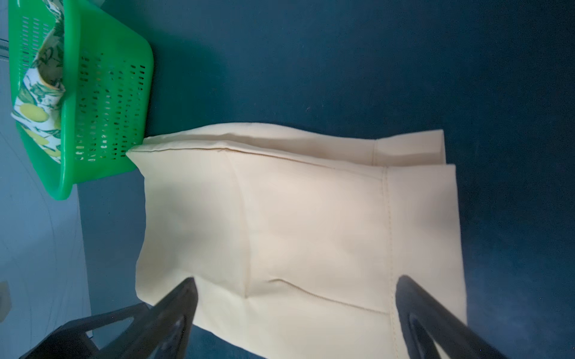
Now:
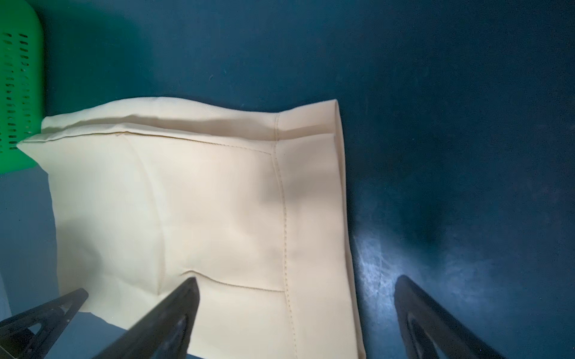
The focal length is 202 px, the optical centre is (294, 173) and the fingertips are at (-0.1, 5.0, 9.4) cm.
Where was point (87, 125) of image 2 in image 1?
[190, 140]
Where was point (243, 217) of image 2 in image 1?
[342, 235]
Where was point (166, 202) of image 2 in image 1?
[256, 216]
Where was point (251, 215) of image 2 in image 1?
[352, 235]
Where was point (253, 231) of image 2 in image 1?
[353, 250]
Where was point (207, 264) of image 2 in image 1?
[298, 274]
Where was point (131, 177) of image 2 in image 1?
[225, 191]
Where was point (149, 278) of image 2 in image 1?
[234, 280]
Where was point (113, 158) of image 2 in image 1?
[209, 170]
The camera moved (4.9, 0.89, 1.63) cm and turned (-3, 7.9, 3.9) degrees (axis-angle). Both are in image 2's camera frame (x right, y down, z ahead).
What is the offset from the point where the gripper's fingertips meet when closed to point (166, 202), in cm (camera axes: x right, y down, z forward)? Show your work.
Same point in image 1: (256, 216)
Lens distortion: small
Corrected for the turn = (256, 216) rotated by (3, -7.9, -3.9) degrees = (230, 210)
Parallax in x = 230 - 166 = 64 px
Pixels from centre = 230 - 294 = -64 px
Depth = (focal length · move right - pixels from centre · move ahead) / parallax = (202 · 4.9 - (-64) · 1.63) / 64 = (989.8 - (-104.32)) / 64 = 1094.12 / 64 = 17.1 cm
Right of the camera = (x - centre x) · depth / focal length = (166 - 294) · 17.1 / 202 = -10.8 cm
Down from the camera = (y - centre y) · depth / focal length = (202 - 173) · 17.1 / 202 = 2.5 cm
Offset = (right, down, depth) - fingertips = (-10.8, 2.5, 17.1) - (-0.1, 5.0, 9.4) = (-10.7, -2.5, 7.7) cm
Between the fingers? no
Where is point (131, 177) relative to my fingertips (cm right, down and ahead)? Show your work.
Same point in image 1: (225, 191)
Lens distortion: small
Corrected for the turn = (225, 191) rotated by (3, -7.9, -3.9) degrees = (194, 187)
Parallax in x = 194 - 131 = 63 px
Pixels from centre = 194 - 294 = -100 px
Depth = (focal length · move right - pixels from centre · move ahead) / parallax = (202 · 4.9 - (-100) · 1.63) / 63 = (989.8 - (-163)) / 63 = 1152.8 / 63 = 18.3 cm
Right of the camera = (x - centre x) · depth / focal length = (131 - 294) · 18.3 / 202 = -14.8 cm
Down from the camera = (y - centre y) · depth / focal length = (177 - 173) · 18.3 / 202 = 0.4 cm
Offset = (right, down, depth) - fingertips = (-14.8, 0.4, 18.3) - (-0.1, 5.0, 9.4) = (-14.7, -4.6, 8.9) cm
Between the fingers? no
